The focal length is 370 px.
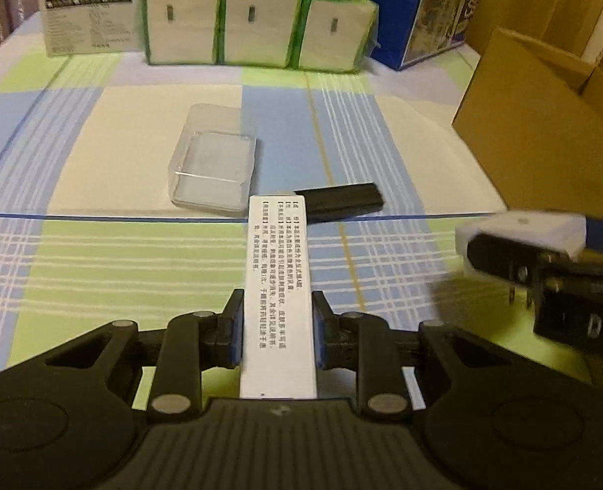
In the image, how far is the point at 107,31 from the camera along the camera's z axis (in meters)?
0.329

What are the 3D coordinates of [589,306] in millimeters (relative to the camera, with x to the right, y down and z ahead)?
(93, 23, 92)

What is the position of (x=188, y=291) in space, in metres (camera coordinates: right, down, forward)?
(-0.067, 0.029, 0.214)

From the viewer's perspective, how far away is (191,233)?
0.238 metres

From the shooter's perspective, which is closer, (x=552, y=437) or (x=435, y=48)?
(x=552, y=437)

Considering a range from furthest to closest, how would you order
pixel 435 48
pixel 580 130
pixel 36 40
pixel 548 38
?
pixel 548 38 → pixel 435 48 → pixel 36 40 → pixel 580 130

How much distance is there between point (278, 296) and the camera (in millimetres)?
138

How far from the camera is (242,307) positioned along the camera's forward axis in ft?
0.439

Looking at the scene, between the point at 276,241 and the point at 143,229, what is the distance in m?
0.124

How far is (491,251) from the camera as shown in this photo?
5.97 inches

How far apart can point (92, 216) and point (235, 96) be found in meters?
0.185

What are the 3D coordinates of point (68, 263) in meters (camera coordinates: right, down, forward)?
(-0.149, 0.015, 0.204)

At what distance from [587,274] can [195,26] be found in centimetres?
38.6

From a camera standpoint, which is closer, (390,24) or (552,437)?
(552,437)

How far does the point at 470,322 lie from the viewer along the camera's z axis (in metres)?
0.235

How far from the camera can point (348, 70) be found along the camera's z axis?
398 millimetres

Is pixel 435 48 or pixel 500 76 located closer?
pixel 500 76

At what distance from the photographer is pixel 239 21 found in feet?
1.077

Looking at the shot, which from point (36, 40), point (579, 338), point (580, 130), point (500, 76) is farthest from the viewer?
point (36, 40)

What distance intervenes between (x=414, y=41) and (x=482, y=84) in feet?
0.473

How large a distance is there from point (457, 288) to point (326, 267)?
3.90 inches

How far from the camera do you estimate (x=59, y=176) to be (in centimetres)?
24.1

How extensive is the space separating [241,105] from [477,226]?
0.250m
